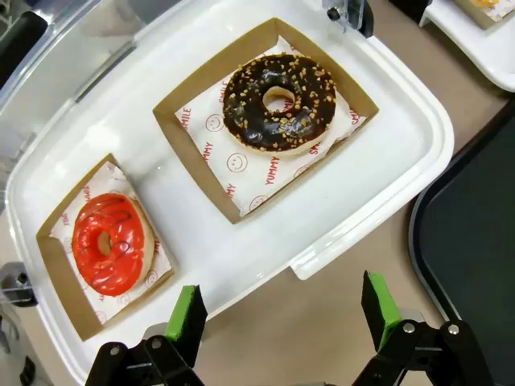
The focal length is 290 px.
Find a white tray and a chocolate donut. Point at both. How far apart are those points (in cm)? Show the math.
White tray: at (399, 153), depth ≈ 21.7 cm
Chocolate donut: at (295, 76), depth ≈ 21.4 cm
Gap in the image plane ≈ 10.4 cm
Depth gap = 21.7 - 21.4 = 0.3 cm
Total distance = sqrt(gap in the image plane^2 + depth gap^2) = sqrt(10.4^2 + 0.3^2) = 10.4 cm
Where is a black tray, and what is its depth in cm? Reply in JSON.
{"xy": [462, 223], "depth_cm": 20.6}
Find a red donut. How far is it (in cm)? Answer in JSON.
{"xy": [113, 241], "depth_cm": 22.0}
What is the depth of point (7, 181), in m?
0.293
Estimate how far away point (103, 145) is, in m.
0.288
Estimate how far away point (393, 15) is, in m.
0.243
